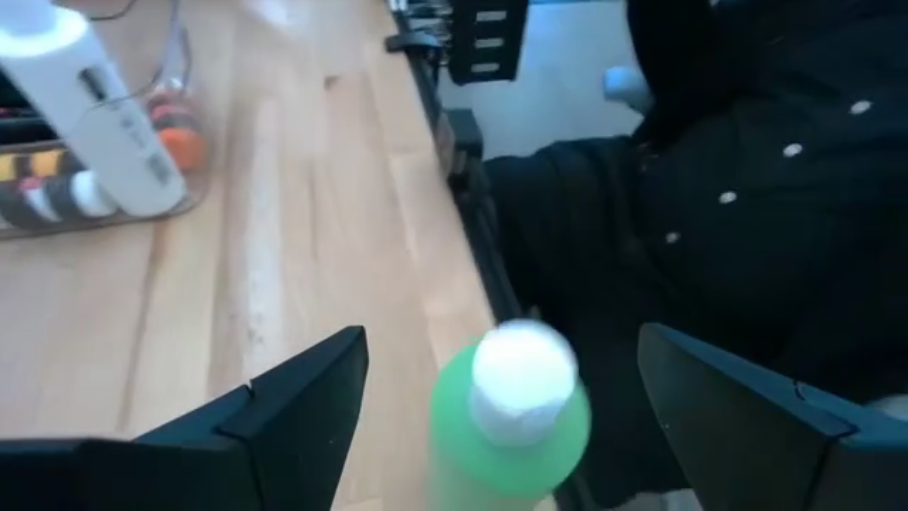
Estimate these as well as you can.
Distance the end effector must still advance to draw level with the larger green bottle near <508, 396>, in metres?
About 0.019 metres.
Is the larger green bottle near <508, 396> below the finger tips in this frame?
Yes.
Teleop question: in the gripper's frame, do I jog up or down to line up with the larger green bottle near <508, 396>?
Move down.
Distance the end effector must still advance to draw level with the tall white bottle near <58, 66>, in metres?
About 0.172 metres.
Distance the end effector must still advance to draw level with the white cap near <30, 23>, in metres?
About 0.169 metres.
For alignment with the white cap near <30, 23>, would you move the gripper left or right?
My answer: left.
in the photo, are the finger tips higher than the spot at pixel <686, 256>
No.
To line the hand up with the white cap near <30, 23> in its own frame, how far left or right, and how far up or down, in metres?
In the gripper's frame, pointing the fingers straight at the white cap near <30, 23> calls for a shift of 0.234 metres left and 0.090 metres up.
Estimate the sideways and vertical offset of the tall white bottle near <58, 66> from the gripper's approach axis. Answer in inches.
Move the gripper 9.0 inches left and 2.8 inches up.
